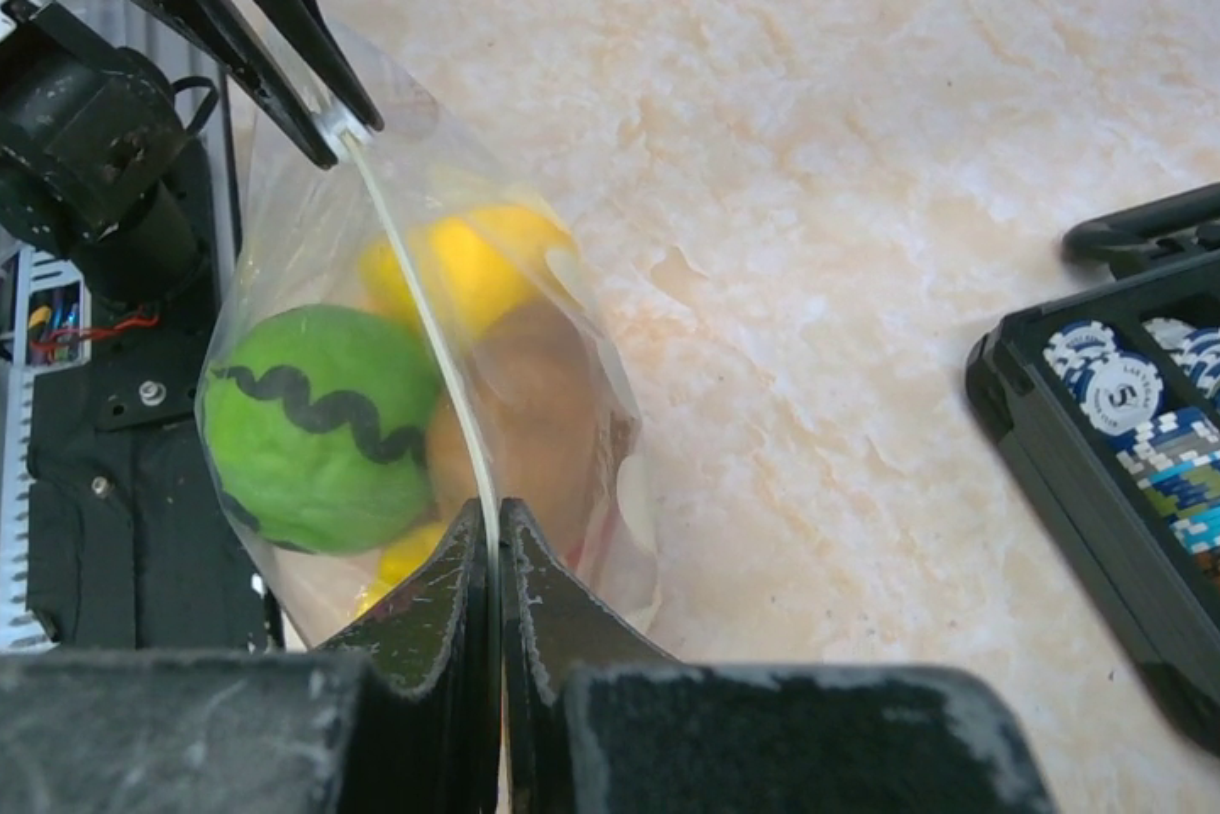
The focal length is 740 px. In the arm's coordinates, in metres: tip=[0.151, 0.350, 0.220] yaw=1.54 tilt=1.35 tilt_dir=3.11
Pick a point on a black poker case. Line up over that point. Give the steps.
Black poker case: pixel (1163, 245)
Spot straight below the gripper: (510, 668)
Offset right in the image ≈ 0.333 m
Offset up in the image ≈ 0.195 m
Image right, in the arm's axes = (cos(yaw), sin(yaw)) = (cos(1.54), sin(1.54)) = (0.031, 1.000)
Image up, in the arm's axes = (-sin(yaw), cos(yaw)) = (-1.000, 0.031)
Move = offset right × image right + offset up × image up = 0.333 × (0.031, 1.000) + 0.195 × (-1.000, 0.031) = (-0.185, 0.339) m
Goal = tip + move = (0.151, 0.350) + (-0.185, 0.339) = (-0.034, 0.689) m
Distance to move = √((-0.185)² + 0.339²) = 0.386 m
Lined up before moving (within 0.02 m)? 0.386 ≥ 0.02, so no
